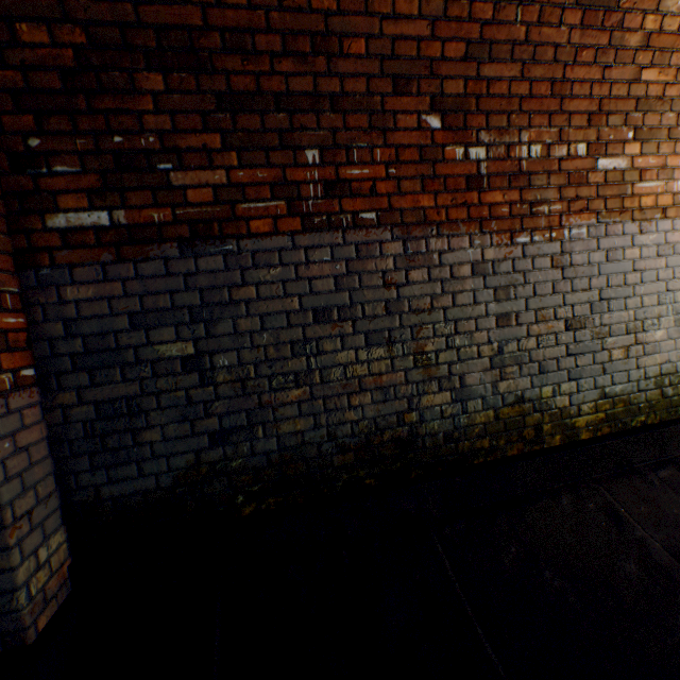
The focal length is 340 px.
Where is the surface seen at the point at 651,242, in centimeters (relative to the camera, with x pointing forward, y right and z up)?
(257, 236, 73)

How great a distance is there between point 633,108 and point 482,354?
204 centimetres

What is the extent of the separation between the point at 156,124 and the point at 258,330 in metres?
1.21

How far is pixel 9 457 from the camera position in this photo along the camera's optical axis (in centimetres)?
150

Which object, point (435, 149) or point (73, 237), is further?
point (435, 149)

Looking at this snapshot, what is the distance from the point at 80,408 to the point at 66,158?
51.3 inches

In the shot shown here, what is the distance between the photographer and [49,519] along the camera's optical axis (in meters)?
1.70

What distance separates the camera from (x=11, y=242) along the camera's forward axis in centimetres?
169

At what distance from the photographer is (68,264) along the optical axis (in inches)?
70.6

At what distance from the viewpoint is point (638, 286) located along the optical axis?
8.44 feet

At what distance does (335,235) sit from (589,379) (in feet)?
7.06

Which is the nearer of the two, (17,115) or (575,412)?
(17,115)

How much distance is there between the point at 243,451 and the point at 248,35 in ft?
7.48

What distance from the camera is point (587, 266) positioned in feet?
8.08

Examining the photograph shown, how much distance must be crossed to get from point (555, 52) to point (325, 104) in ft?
5.06

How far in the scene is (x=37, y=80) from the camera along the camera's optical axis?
65.0 inches

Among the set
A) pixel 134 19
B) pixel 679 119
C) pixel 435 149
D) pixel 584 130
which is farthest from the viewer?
pixel 679 119

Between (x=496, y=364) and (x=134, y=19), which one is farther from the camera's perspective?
(x=496, y=364)

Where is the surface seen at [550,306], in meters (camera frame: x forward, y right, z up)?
(2.43, 1.50, 0.24)

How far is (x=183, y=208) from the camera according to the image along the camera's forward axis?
6.16 feet

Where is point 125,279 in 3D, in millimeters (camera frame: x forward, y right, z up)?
(1854, -1167, 327)

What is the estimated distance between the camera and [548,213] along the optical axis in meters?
2.36

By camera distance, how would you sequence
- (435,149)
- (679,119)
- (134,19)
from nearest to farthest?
(134,19), (435,149), (679,119)
